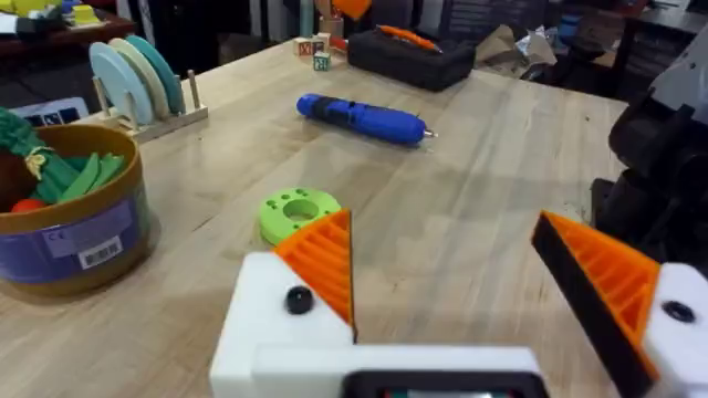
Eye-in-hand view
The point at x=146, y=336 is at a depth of 31.5 centimeters.
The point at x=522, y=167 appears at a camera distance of 57.0 centimeters.
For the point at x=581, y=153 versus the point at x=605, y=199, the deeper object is the point at x=581, y=153.
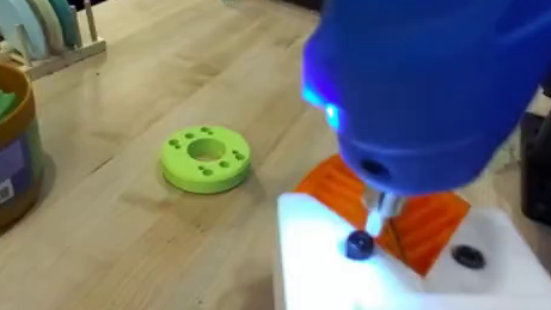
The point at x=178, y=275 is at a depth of 33.2 centimeters.
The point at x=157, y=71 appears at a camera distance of 58.0 centimeters.
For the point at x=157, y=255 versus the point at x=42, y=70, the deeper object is the point at x=42, y=70.
